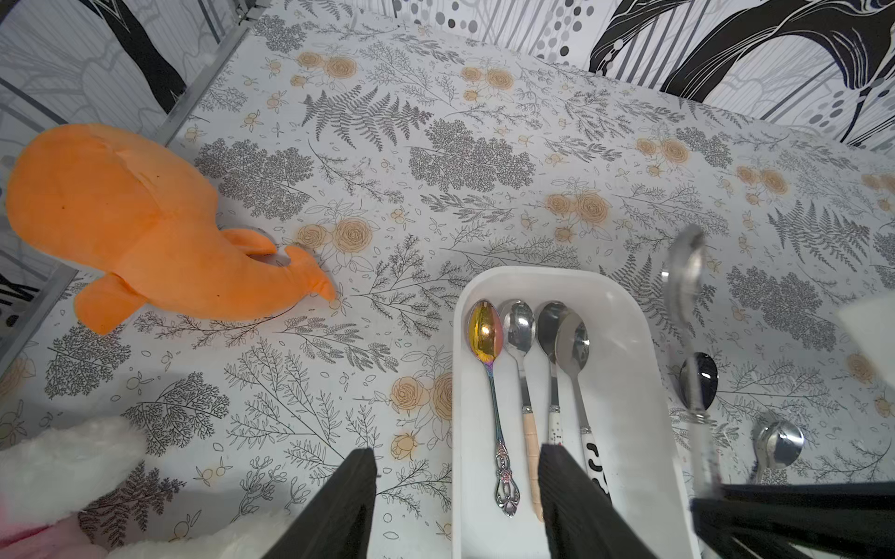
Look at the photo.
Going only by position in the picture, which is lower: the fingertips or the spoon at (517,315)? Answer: The fingertips are lower in the picture.
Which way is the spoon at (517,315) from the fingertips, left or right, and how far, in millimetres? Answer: Lining my fingers up with the spoon at (517,315) takes a sideways move of 61 millimetres right.
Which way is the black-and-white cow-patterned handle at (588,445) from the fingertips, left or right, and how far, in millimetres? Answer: Lining my fingers up with the black-and-white cow-patterned handle at (588,445) takes a sideways move of 120 millimetres right.
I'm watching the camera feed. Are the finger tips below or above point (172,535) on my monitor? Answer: In the image, the finger tips are above point (172,535).
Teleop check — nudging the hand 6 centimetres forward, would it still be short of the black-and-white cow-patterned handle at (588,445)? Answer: yes
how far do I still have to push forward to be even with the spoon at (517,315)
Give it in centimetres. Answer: The remaining forward travel before the fingers are even with the spoon at (517,315) is 18.7 centimetres.
